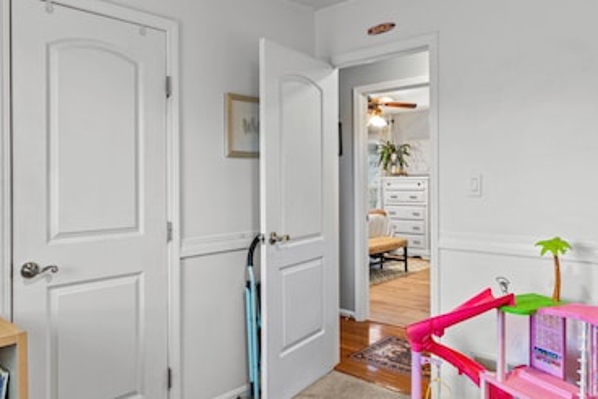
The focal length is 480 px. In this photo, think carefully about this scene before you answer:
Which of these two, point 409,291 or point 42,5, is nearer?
point 42,5

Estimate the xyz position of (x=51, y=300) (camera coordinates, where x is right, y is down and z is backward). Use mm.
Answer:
(-1058, 426, -2161)

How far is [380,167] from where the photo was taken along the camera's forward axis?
8.23m

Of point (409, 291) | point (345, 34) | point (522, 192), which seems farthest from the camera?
point (409, 291)

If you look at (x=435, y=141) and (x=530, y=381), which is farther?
(x=435, y=141)

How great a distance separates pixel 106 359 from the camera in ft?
7.74

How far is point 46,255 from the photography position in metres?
2.14

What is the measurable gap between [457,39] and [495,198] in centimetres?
92

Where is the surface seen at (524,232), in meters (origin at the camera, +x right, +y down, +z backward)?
(1.16, 0.17, -2.44)

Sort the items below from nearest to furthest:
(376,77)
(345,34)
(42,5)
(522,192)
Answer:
1. (42,5)
2. (522,192)
3. (345,34)
4. (376,77)

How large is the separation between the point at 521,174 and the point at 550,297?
622mm

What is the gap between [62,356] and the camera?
7.27 feet

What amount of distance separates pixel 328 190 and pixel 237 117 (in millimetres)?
826

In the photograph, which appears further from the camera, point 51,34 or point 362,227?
point 362,227

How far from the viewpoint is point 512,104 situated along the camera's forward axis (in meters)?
2.44

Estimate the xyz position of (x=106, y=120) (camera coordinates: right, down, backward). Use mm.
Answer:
(-900, -375, -2284)

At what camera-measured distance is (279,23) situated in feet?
10.2

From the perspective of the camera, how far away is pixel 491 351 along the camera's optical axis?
259cm

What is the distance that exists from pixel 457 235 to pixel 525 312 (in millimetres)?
648

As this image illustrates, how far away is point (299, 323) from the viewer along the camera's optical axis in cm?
302

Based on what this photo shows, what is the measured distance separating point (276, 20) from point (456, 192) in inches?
62.5

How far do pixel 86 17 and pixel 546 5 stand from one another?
2.22m

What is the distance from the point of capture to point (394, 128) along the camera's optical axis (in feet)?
27.4
